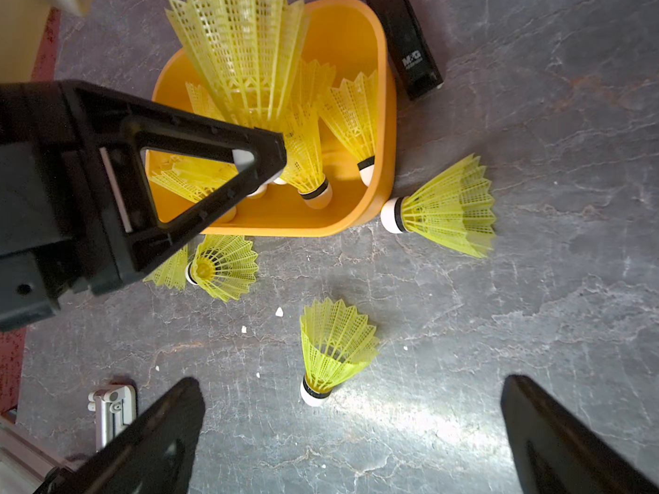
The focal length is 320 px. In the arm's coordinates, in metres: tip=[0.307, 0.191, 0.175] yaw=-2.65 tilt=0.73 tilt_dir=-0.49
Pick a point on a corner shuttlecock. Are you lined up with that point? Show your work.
Corner shuttlecock: at (221, 269)
Where the gripper would land, going straight down: (448, 314)
Offset right in the picture ≈ -0.233 m
Offset up in the picture ≈ 0.027 m
Picture right, in the arm's axes = (cos(yaw), sin(yaw)) = (cos(-2.65), sin(-2.65)) = (-0.882, -0.472)
Picture up, in the arm's axes = (-sin(yaw), cos(yaw)) = (0.472, -0.882)
Move = offset right · picture right + offset up · picture up = -0.233 · (-0.882, -0.472) + 0.027 · (0.472, -0.882) = (0.218, 0.086) m
Target = tip + move = (0.307, 0.191) + (0.218, 0.086) = (0.525, 0.277) m
Length of the move = √(0.218² + 0.086²) = 0.234 m
Lined up (within 0.02 m)? 0.234 ≥ 0.02, so no
